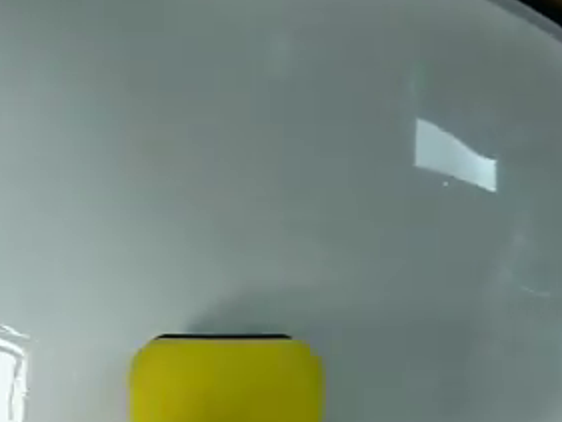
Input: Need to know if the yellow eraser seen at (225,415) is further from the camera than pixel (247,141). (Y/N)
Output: N
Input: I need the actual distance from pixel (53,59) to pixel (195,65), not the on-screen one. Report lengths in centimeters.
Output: That's roughly 6.0 cm.
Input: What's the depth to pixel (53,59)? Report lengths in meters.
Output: Estimated at 0.149 m.
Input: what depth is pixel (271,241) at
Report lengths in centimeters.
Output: About 14.8 cm from the camera.
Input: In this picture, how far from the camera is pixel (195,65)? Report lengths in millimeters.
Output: I'd say 158 mm.
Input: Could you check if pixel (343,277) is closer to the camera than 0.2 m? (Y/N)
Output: Y
